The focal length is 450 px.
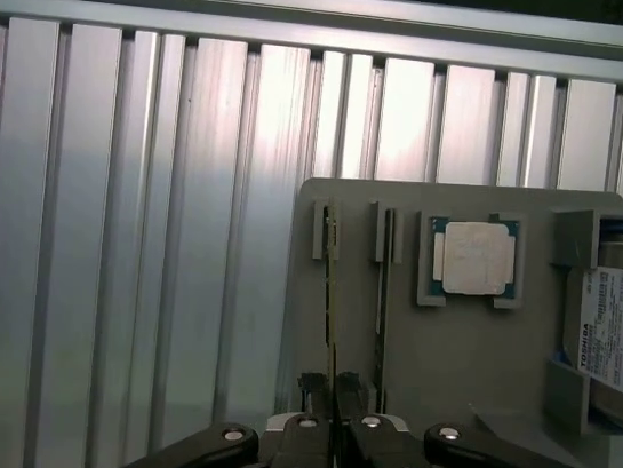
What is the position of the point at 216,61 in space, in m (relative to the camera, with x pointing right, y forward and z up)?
(-0.060, 0.287, 0.109)

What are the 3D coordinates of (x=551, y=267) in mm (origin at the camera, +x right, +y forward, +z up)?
(150, 280, -21)

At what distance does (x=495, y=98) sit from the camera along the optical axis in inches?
11.50

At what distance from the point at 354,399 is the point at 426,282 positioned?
15.3 cm

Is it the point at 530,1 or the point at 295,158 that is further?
the point at 530,1

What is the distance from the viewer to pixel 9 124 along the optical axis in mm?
283

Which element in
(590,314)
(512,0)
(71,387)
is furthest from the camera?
(512,0)

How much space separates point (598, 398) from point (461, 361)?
0.073 meters

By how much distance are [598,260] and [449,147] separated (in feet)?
0.353

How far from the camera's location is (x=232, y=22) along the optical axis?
286 mm

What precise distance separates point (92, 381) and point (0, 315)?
7.1cm

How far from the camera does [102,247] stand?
282 mm

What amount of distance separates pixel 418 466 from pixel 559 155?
0.875 feet

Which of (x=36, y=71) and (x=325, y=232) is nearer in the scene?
(x=325, y=232)

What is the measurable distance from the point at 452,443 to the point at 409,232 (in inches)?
7.44

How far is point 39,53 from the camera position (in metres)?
0.285

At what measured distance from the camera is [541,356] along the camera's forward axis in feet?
0.914

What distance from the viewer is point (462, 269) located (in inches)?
10.47

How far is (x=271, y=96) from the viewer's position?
0.942 ft

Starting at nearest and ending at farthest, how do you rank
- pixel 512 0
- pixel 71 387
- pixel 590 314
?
pixel 590 314 → pixel 71 387 → pixel 512 0

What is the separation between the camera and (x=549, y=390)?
0.898 ft

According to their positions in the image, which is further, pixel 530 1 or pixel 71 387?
pixel 530 1

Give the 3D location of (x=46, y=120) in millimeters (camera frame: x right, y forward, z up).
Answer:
(-168, 283, 72)
